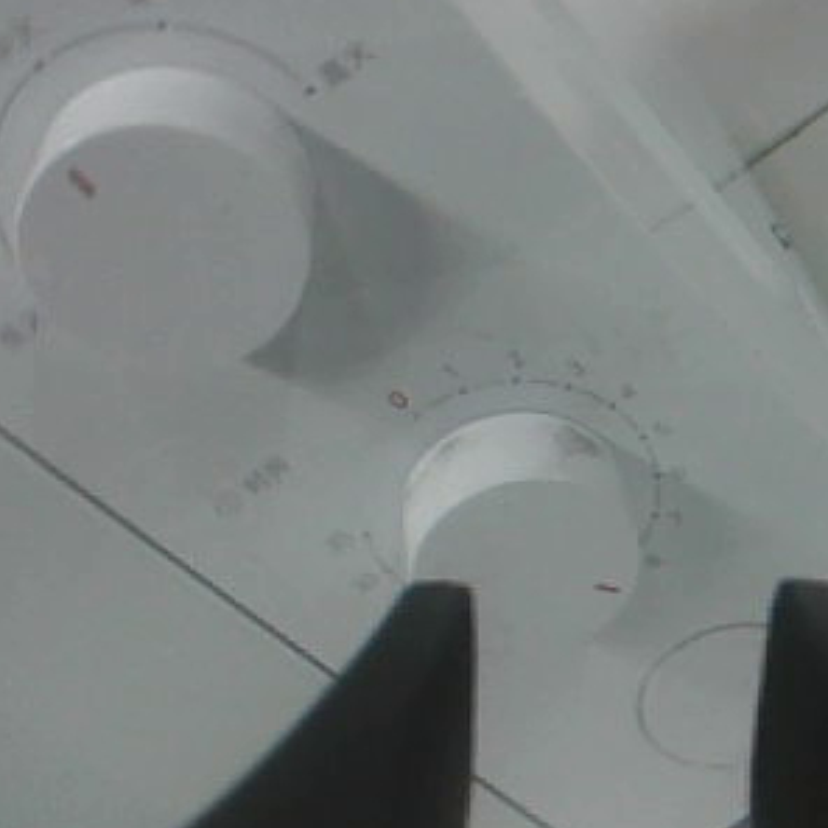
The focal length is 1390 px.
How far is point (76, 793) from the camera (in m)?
0.244
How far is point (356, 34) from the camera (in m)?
0.186
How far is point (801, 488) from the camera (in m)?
0.232
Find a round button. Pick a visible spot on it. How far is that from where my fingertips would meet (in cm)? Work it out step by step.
Where the fingertips would meet: pixel (619, 684), depth ≈ 12.0 cm
Round button: pixel (163, 211), depth ≈ 17.8 cm
Forward = object depth - fingertip depth = 17.8 - 12.0 = 5.8 cm
Right of the fingertips ≈ -5.8 cm
Down from the fingertips ≈ -4.5 cm
Total distance = √(forward² + right² + down²) = √(5.8² + (-5.8)² + (-4.5)²) = 9.4 cm
